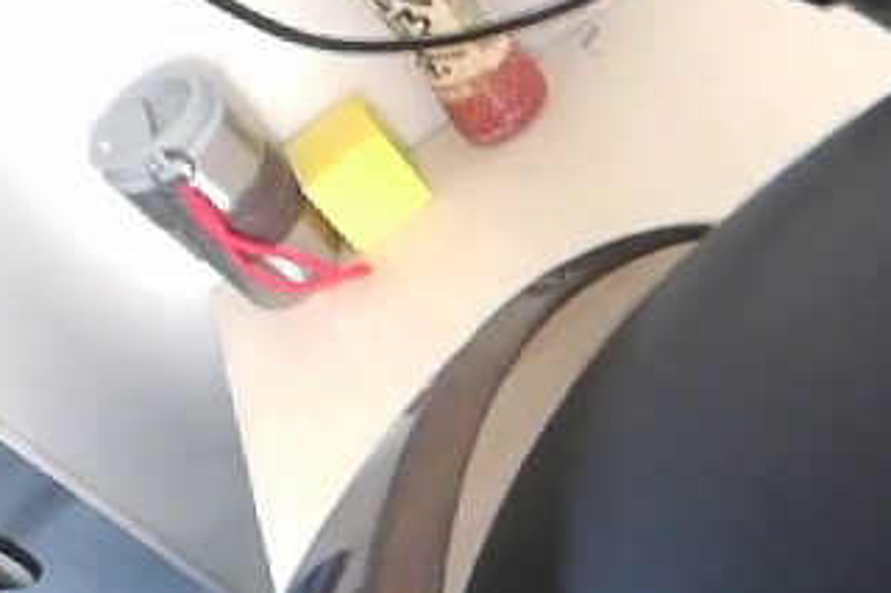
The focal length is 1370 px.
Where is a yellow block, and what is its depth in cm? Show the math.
Position in the image: (357, 174)
Opposite edges: (315, 122), (395, 226)
Size in pixels = sqrt((395 - 315)^2 + (226 - 122)^2) = 131 px
Real size ≈ 7.2 cm
Distance from the camera = focal length * real size / size in pixels = 1370 * 7.2 / 131 = 75.3 cm
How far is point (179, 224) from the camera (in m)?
0.72
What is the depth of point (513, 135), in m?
0.76
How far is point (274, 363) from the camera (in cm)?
76.9
